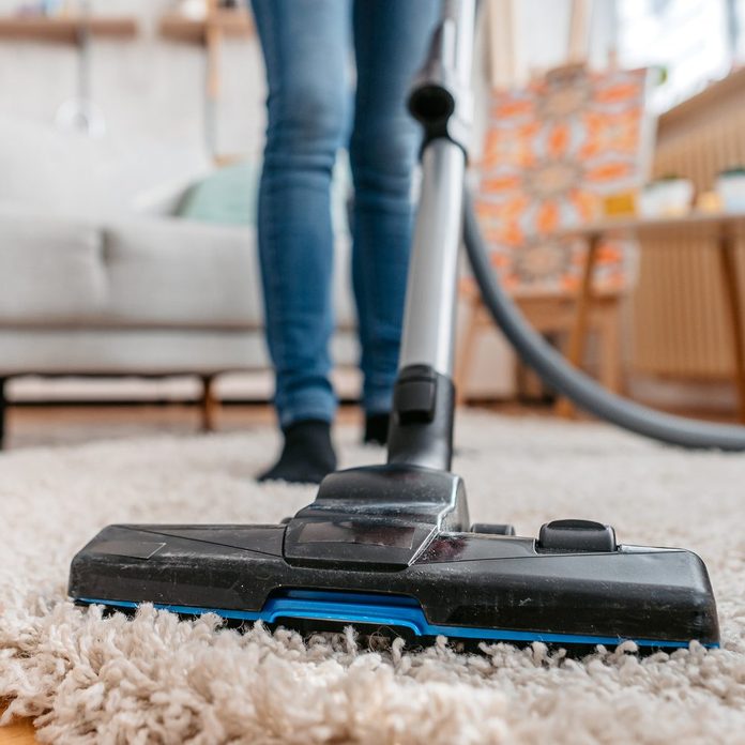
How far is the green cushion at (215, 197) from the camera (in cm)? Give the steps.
Edge pixels: (172, 211), (255, 211)
Physical span: about 22.0 cm
Span in pixels = 255 - 172 = 83 px
Focal length: about 770 px
Distance = focal length * physical span / span in pixels = 770 * 22.0 / 83 = 204.1 cm
